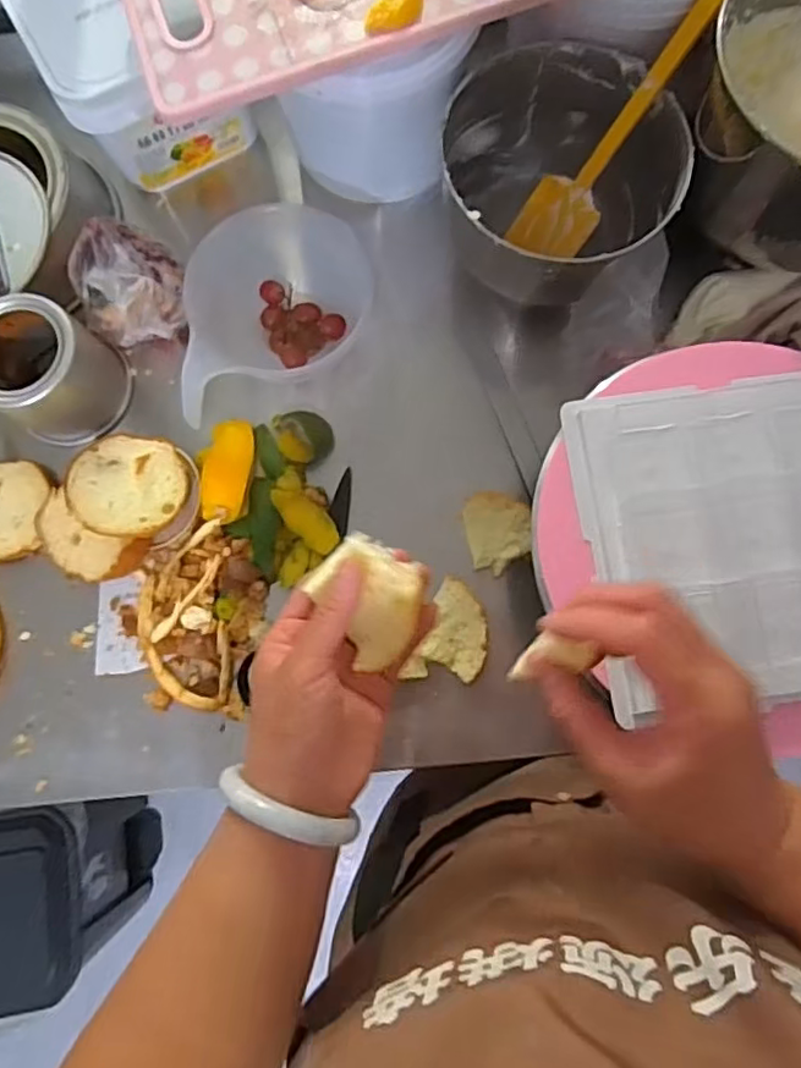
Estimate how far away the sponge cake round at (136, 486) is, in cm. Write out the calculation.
Opposite edges: (64, 481), (192, 481)
Physical size ~ 11.0 cm
Size in the image = 192 - 64 = 128 px
Focal length ~ 710 px
Depth = focal length * physical size / size in the image = 710 * 11.0 / 128 = 61.0 cm
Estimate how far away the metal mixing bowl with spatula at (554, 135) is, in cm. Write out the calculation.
Opposite edges: (567, 41), (567, 306)
Physical size ~ 24.1 cm
Size in the image = 306 - 41 = 265 px
Depth = focal length * physical size / size in the image = 710 * 24.1 / 265 = 64.6 cm
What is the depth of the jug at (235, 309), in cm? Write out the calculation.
Opposite edges: (346, 223), (191, 427)
Physical size ~ 23.1 cm
Size in the image = sqrt((346 - 191)**2 + (427 - 223)**2) = 256 px
Depth = focal length * physical size / size in the image = 710 * 23.1 / 256 = 64.1 cm
